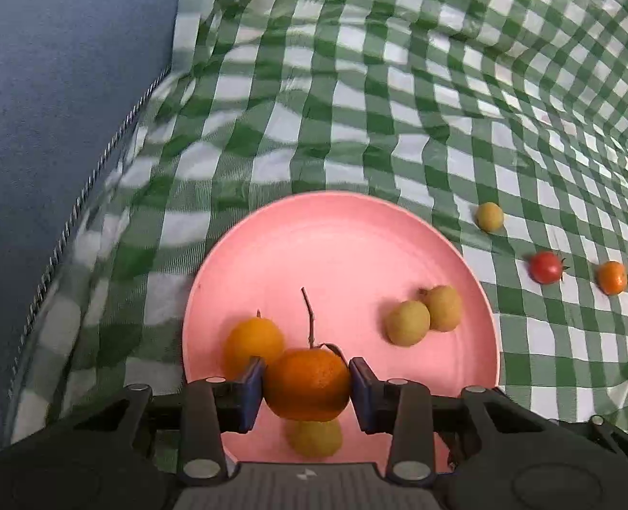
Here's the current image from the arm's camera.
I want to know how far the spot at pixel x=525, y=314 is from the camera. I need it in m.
roughly 0.268 m

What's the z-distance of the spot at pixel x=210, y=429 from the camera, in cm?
roughly 7.1 cm

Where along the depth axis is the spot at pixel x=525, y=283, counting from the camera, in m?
roughly 0.285 m

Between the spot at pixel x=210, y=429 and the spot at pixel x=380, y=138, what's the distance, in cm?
roughly 30.4 cm

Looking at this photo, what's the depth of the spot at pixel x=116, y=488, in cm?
roughly 4.5 cm

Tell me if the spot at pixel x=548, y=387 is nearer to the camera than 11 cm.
no

